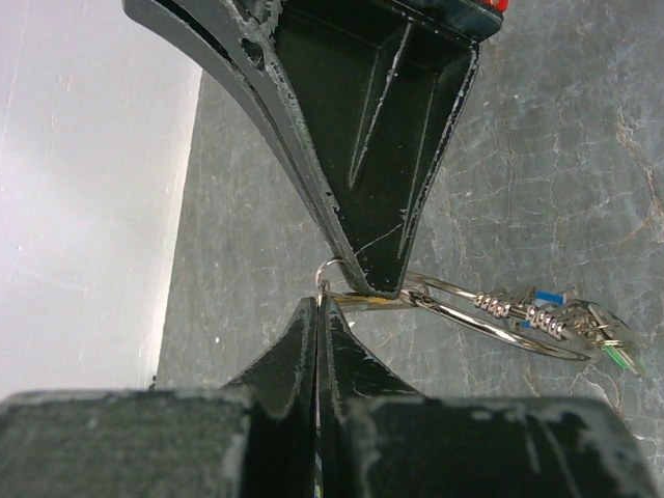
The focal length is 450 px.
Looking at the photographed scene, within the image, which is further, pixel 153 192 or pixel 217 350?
pixel 153 192

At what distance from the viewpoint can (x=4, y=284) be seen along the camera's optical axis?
1.810 ft

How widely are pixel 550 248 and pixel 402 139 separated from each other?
0.215m

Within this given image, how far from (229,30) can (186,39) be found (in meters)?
0.027

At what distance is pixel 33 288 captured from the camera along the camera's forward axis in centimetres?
57.4

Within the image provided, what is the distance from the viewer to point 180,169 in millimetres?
700

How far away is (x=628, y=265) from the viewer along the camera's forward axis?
10.85 inches

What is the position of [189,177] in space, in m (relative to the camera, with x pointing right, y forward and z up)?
(-0.219, 0.684, 0.109)

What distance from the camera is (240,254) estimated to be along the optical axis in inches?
22.06

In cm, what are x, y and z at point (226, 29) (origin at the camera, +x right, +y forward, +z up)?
(-2.8, 11.7, 5.7)

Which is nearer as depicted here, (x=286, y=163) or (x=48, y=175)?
(x=286, y=163)

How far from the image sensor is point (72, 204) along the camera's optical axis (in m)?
0.606

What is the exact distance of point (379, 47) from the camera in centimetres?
13.4

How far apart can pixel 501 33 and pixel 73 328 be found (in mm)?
621

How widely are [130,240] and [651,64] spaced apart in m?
0.637

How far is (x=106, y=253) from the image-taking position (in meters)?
0.639

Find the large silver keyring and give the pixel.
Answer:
[459, 306]
